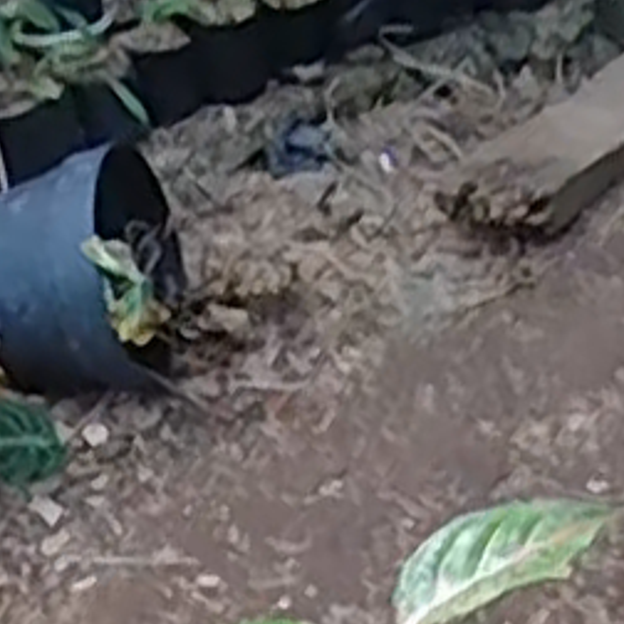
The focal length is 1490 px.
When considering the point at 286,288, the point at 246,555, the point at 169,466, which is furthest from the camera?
the point at 286,288

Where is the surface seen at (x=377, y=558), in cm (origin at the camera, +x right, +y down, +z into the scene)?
(4.9, 18.3, 110.4)

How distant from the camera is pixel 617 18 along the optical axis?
2.13m

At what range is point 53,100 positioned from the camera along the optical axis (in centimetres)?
156.1

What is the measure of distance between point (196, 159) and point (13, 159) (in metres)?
0.21

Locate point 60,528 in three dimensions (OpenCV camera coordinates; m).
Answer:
(-0.201, 0.174, 1.184)

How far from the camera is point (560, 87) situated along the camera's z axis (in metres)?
2.00

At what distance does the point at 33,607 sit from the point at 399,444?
32.6cm

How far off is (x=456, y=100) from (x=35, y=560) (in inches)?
37.18

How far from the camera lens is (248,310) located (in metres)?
1.41

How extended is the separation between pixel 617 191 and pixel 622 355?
36.0 cm

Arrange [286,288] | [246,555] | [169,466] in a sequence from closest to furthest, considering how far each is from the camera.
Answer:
[246,555]
[169,466]
[286,288]

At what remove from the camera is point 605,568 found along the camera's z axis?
1.11 meters

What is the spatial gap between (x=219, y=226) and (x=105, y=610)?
1.915ft

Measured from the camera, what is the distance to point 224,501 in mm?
1188

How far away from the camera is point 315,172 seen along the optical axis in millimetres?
1666

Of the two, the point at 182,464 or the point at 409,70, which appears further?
the point at 409,70

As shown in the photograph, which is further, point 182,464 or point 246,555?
point 182,464

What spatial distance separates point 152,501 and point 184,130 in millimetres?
603

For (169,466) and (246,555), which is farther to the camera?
(169,466)

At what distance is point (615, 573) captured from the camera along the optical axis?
3.616 feet

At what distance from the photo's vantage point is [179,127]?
1.69 meters

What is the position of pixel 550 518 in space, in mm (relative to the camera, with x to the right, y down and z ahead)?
(120, 104, 756)
